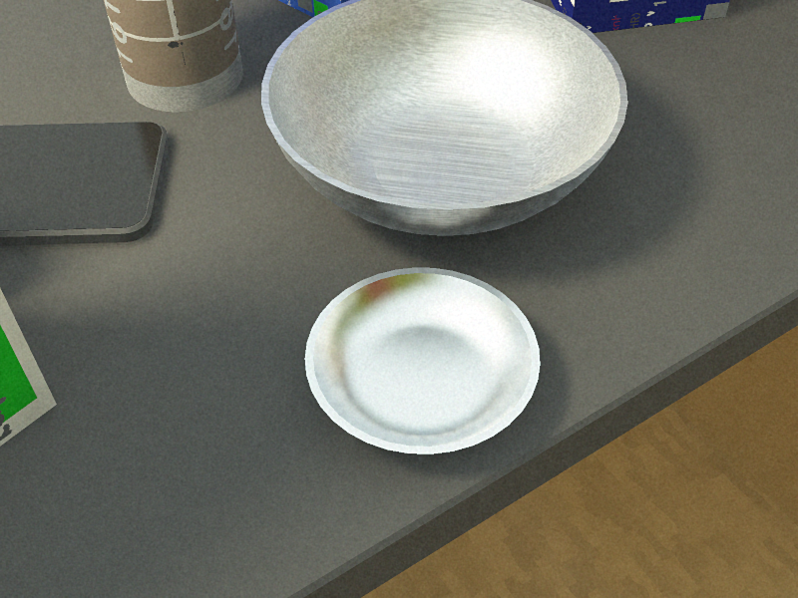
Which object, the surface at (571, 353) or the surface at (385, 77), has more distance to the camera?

The surface at (385, 77).

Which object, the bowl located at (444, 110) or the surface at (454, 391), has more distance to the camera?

The bowl located at (444, 110).

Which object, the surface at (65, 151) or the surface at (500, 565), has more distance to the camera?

The surface at (500, 565).

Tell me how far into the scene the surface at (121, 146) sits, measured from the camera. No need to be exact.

17 inches.

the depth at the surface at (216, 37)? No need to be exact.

18 inches.

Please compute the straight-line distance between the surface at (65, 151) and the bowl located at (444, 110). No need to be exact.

7 inches.

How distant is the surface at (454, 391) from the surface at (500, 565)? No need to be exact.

28 inches.

